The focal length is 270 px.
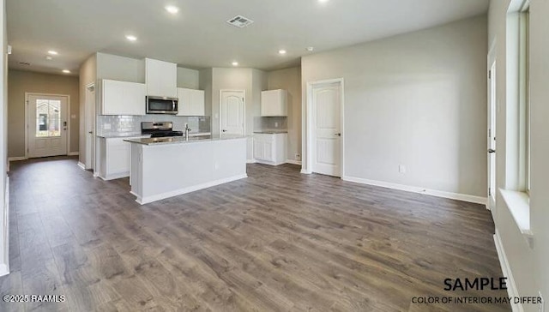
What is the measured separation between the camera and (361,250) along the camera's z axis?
2496mm

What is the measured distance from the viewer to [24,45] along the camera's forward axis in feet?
17.9

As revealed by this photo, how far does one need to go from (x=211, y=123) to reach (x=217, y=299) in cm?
633

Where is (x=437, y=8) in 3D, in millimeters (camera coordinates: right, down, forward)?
(2152, -1959, 3600)

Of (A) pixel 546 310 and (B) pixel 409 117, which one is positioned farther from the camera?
(B) pixel 409 117

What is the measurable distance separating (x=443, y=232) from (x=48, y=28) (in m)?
6.39

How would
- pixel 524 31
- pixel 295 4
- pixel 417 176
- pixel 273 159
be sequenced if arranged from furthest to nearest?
pixel 273 159 → pixel 417 176 → pixel 295 4 → pixel 524 31

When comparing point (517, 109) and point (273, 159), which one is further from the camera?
point (273, 159)

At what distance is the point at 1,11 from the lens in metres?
2.02

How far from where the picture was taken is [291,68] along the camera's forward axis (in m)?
7.48

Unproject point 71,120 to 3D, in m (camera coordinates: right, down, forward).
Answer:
(-6.83, -1.20, 9.15)

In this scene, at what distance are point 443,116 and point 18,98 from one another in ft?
36.1

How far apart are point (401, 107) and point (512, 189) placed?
2.68 metres

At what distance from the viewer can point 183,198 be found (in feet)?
13.8

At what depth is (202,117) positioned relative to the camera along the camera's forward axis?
7.83 metres

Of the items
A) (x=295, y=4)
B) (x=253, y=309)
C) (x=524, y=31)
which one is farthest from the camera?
(x=295, y=4)

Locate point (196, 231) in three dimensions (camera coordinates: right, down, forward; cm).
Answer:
(-85, 82, 294)

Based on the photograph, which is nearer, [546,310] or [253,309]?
[546,310]

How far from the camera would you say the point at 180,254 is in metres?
2.45

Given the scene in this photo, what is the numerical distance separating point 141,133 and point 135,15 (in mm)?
3218

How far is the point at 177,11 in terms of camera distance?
12.3ft

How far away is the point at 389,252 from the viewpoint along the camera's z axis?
8.07 ft

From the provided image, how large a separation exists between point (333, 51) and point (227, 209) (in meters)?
3.87
